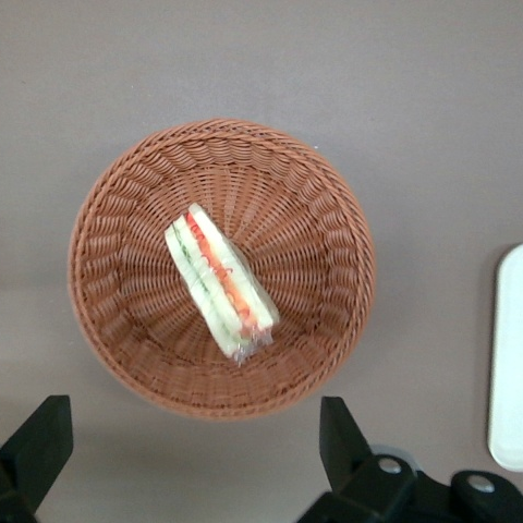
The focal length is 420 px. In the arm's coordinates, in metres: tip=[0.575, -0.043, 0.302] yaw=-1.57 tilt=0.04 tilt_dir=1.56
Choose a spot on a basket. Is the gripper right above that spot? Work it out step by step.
Basket: pixel (275, 196)
Where the gripper would land: (223, 292)
Gap right in the picture ≈ 0.049 m
Gap up in the picture ≈ 0.077 m
Picture right, in the arm's axes = (cos(yaw), sin(yaw)) = (cos(-1.57), sin(-1.57)) = (0.001, -1.000)
Picture up, in the arm's axes = (-sin(yaw), cos(yaw)) = (1.000, 0.001)
Move = gap right × picture right + gap up × picture up = 0.049 × (0.001, -1.000) + 0.077 × (1.000, 0.001) = (0.077, -0.049) m
Target = tip + move = (0.575, -0.043) + (0.077, -0.049) = (0.652, -0.092) m
Length of the move = √(0.077² + (-0.049)²) = 0.091 m
Lined up (within 0.02 m)? 0.091 ≥ 0.02, so no
